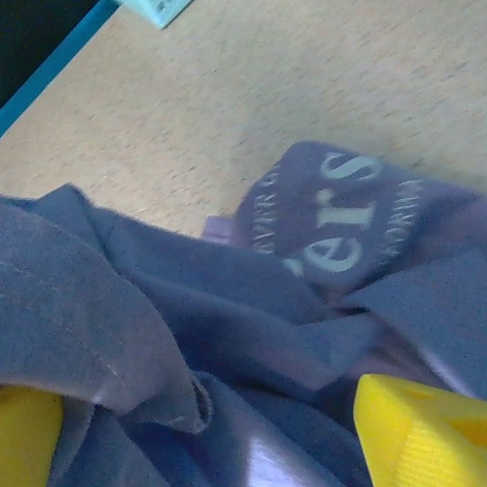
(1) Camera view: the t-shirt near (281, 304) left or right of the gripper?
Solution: My answer: right.
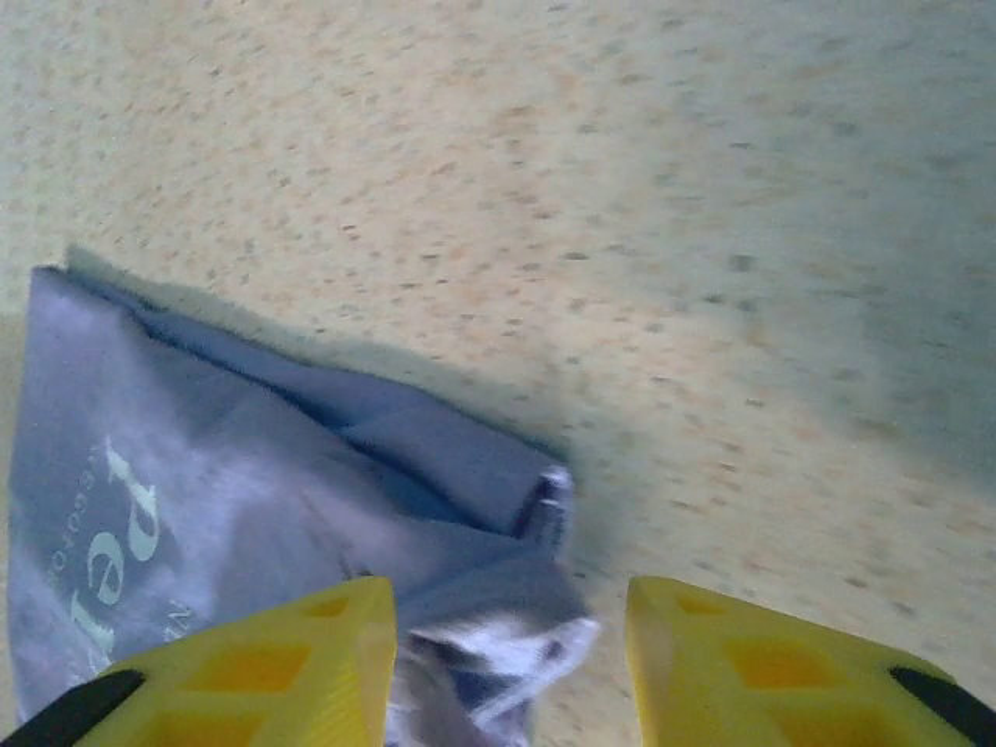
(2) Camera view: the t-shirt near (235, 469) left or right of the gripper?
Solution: My answer: left.
